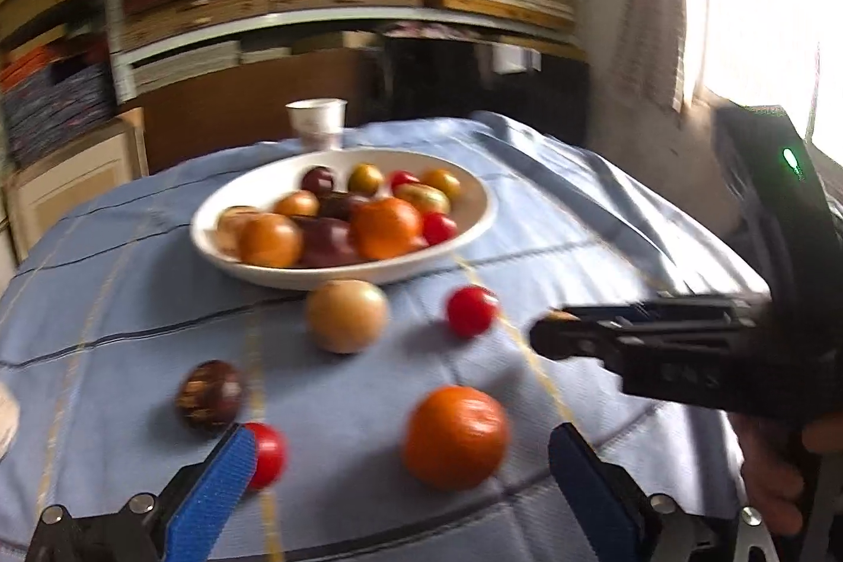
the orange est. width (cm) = 4.1
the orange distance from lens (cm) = 13.2
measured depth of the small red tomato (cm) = 14.0
